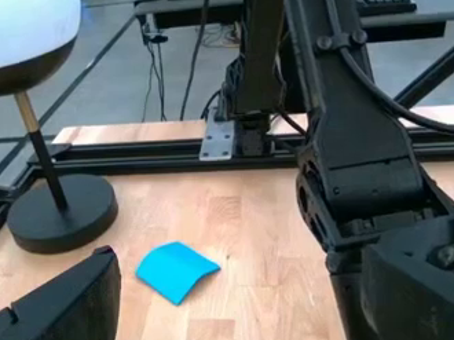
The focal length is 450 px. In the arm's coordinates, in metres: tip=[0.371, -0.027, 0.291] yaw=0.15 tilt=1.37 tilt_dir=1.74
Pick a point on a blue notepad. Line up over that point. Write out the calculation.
Blue notepad: at (172, 269)
Where the gripper would land: below the picture
Gap right in the picture ≈ -0.072 m
Gap up in the picture ≈ 0.317 m
Picture right, in the arm's axes = (cos(yaw), sin(yaw)) = (cos(0.15), sin(0.15)) = (0.989, 0.149)
Picture up, in the arm's axes = (-sin(yaw), cos(yaw)) = (-0.149, 0.989)
Move = gap right * picture right + gap up * picture up = -0.072 * (0.989, 0.149) + 0.317 * (-0.149, 0.989) = (-0.118, 0.303) m
New position = tip + move = (0.371, -0.027) + (-0.118, 0.303) = (0.253, 0.276) m
Length of the move = sqrt((-0.118)^2 + 0.303^2) = 0.325 m
Already lined up (within 0.02 m)? 0.325 >= 0.02, so no
